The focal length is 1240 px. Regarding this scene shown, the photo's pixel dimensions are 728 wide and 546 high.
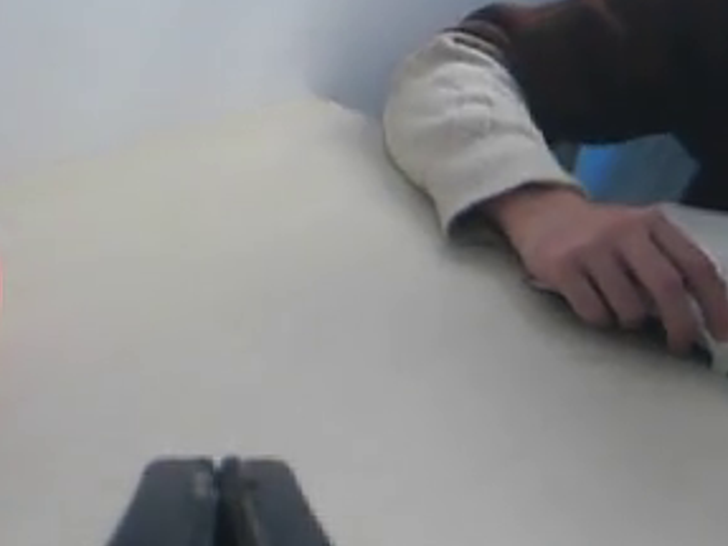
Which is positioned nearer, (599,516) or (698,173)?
(599,516)

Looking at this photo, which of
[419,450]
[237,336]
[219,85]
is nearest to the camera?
[419,450]

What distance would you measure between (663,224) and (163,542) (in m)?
0.776

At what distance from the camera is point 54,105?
34.73 inches

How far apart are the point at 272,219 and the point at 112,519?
365mm

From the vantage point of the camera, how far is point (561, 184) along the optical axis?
91.3cm

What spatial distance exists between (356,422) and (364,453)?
0.087 feet

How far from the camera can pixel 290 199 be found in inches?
37.00

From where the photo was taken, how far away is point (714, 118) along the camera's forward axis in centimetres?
102.1

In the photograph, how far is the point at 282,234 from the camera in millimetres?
883

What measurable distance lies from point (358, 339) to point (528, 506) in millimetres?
166

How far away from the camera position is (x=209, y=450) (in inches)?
25.03

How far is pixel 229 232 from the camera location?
34.28 inches

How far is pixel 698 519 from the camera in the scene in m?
0.669

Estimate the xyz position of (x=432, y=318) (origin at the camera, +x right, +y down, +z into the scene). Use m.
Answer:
(0.043, 0.029, 0.811)

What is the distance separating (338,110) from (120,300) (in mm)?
443

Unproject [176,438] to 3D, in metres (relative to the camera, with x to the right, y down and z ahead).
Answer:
(-0.096, 0.085, 0.639)

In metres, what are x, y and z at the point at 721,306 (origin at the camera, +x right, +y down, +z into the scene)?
(0.221, 0.020, 0.820)

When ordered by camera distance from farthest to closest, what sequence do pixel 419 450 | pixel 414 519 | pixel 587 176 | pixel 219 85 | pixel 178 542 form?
pixel 587 176 → pixel 219 85 → pixel 419 450 → pixel 414 519 → pixel 178 542

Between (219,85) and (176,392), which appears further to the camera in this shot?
(219,85)

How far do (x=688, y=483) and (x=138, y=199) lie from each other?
41.8 centimetres

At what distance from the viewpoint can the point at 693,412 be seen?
76.5 cm

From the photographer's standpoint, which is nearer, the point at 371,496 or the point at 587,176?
the point at 371,496
